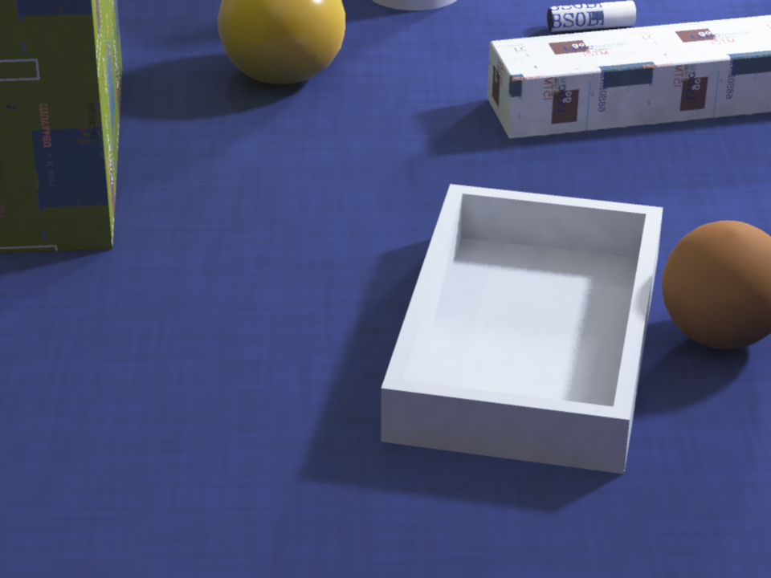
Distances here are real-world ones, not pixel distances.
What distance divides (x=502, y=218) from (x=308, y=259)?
0.09 m

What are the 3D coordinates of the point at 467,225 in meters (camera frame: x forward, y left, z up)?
(0.925, -0.039, 0.030)

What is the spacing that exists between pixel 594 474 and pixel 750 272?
115 millimetres

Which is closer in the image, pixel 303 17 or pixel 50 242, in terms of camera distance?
pixel 50 242

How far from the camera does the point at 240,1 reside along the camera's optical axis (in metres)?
1.03

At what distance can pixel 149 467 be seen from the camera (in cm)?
78.9

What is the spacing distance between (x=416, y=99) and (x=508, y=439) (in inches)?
12.25

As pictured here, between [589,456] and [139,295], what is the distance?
0.763ft

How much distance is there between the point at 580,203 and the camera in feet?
2.98

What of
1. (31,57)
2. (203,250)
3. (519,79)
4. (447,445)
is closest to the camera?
(447,445)

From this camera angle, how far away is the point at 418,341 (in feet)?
2.72

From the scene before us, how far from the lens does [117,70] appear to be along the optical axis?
1.03m

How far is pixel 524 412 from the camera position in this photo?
781 millimetres

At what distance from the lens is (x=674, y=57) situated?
3.338 feet

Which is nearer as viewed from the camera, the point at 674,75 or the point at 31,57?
the point at 31,57

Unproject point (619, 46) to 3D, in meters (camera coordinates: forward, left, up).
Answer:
(1.027, -0.124, 0.129)

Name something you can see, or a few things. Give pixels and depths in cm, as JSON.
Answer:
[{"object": "ball", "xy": [720, 285], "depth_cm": 82.5}, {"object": "tray", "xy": [526, 330], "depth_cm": 86.6}]

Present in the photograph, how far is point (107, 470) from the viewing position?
78.7 centimetres
